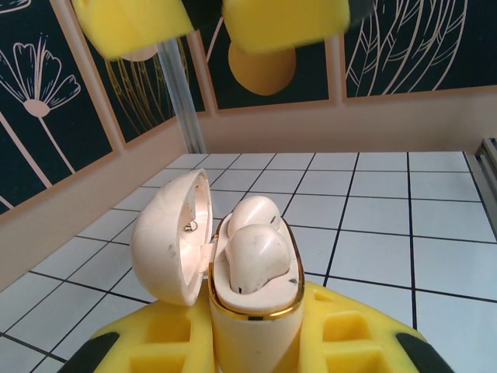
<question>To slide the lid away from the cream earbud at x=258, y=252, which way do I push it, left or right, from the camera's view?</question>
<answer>left</answer>
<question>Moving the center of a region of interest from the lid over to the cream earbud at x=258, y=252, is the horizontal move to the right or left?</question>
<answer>right</answer>
